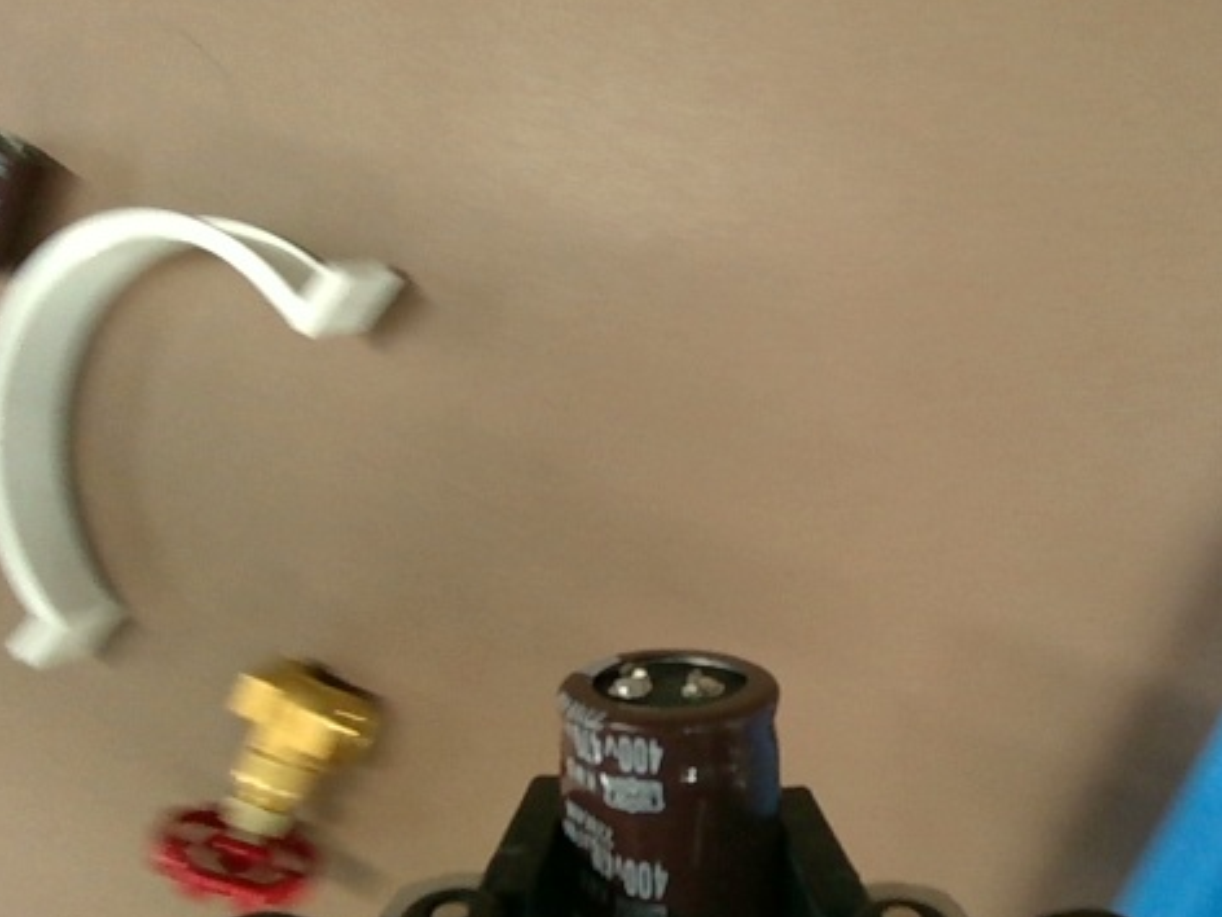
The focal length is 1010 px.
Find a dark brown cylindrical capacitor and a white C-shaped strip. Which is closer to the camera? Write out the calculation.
Dark brown cylindrical capacitor: pixel (669, 731), depth ≈ 12.7 cm
White C-shaped strip: pixel (42, 325), depth ≈ 34.2 cm
Compare the depths: 12.7 < 34.2
Closer: dark brown cylindrical capacitor
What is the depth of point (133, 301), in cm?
34.7
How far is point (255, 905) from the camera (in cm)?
31.7
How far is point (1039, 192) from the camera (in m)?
0.256
